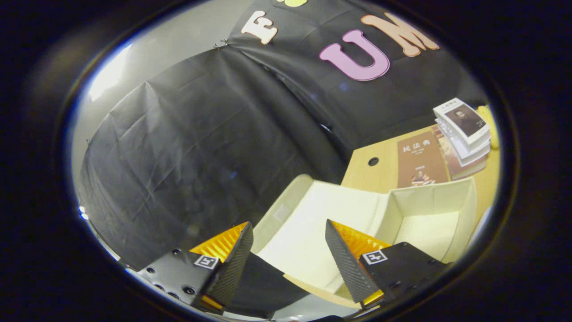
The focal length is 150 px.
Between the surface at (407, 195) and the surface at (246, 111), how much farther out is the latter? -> Approximately 17.7 inches.
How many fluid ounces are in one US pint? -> One US pint contains 16 US fluid ounces.
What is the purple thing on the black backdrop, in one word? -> Letter
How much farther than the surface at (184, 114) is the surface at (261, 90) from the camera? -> About 8.1 inches.
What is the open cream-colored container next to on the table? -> Some books
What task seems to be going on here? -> Possibly packing books into a box
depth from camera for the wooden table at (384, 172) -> That's 19.2 inches.
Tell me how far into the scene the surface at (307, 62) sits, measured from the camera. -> Somewhere near 24.7 inches.
